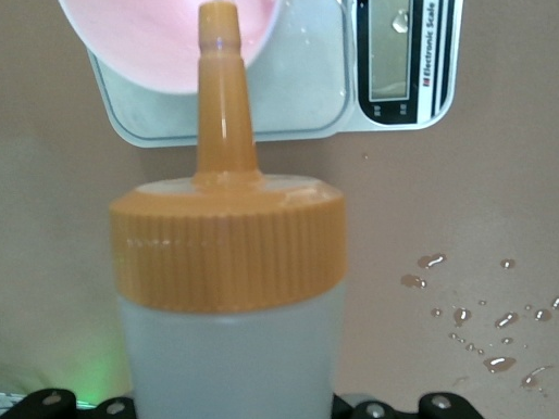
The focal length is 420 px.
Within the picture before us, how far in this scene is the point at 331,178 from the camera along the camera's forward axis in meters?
0.29

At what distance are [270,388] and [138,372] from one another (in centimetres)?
2.4

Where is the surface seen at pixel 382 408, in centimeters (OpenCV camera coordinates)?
(2.7, 5.3, 10.9)

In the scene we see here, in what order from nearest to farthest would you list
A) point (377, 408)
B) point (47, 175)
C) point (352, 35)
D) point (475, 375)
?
point (377, 408) → point (352, 35) → point (47, 175) → point (475, 375)

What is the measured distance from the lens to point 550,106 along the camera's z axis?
9.44 inches

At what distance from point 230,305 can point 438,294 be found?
290 millimetres

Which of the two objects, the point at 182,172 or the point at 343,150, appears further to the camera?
the point at 182,172

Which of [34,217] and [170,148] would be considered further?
[34,217]

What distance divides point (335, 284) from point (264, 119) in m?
0.13

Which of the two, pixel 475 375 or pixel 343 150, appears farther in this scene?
pixel 475 375

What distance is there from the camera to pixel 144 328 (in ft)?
0.23

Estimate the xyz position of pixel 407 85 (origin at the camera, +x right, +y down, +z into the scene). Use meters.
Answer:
(0.070, -0.068, 0.229)

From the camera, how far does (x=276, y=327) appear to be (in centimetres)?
7.2

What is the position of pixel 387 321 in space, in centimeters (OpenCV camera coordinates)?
(8.9, 9.3, 34.4)

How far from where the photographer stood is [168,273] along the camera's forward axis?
6.6 centimetres

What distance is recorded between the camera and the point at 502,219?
0.28m

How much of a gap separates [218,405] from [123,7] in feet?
0.48

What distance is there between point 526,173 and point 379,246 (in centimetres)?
10.8

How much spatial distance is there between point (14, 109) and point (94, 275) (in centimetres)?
15.4

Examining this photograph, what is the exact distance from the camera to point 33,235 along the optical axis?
0.37 metres

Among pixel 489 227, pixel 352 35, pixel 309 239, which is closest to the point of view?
pixel 352 35

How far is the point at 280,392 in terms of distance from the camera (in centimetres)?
7.3

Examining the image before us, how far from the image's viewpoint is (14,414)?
98 mm
